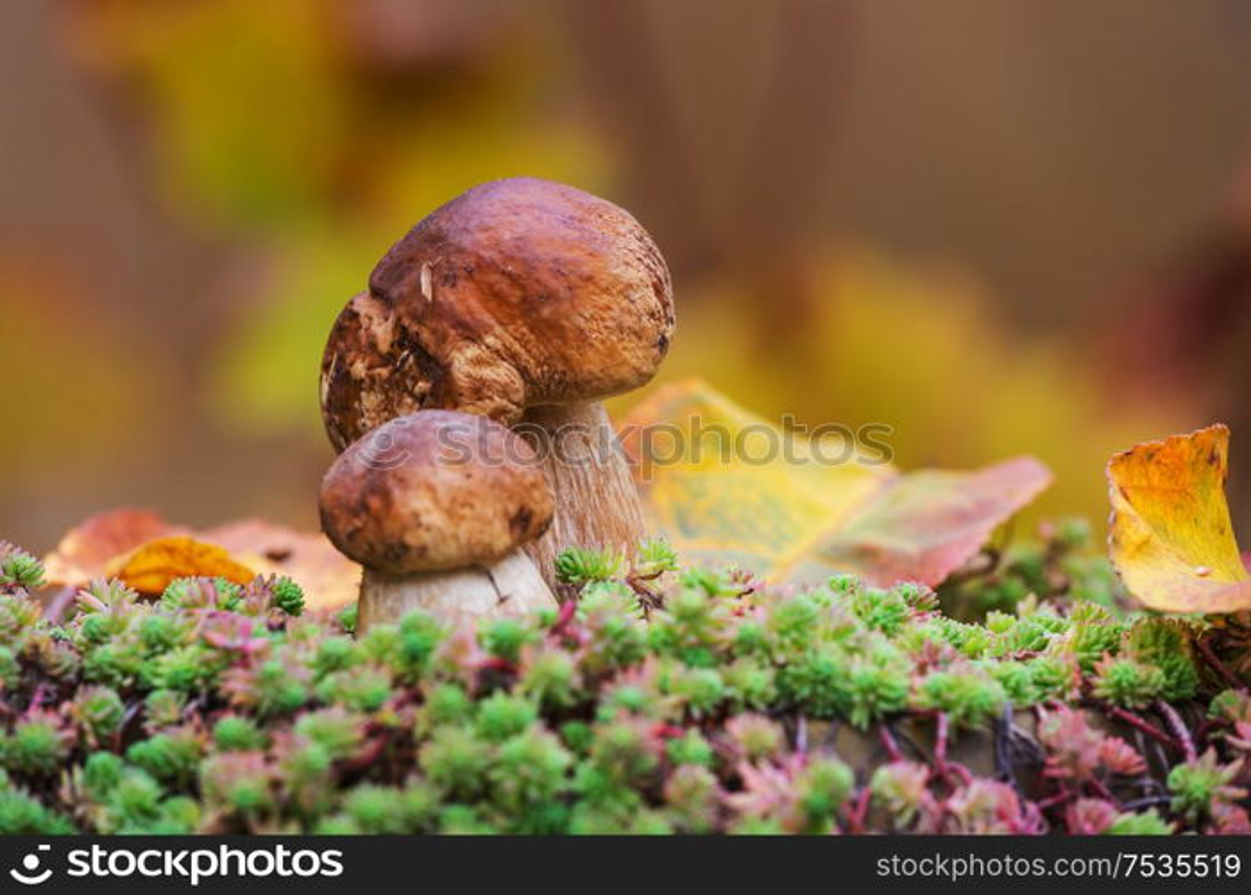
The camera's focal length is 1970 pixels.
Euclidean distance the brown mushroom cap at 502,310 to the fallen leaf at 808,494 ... 16 cm.
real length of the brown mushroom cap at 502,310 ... 7 cm.
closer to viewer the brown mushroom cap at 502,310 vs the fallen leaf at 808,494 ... The brown mushroom cap.
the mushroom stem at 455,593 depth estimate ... 38 cm.
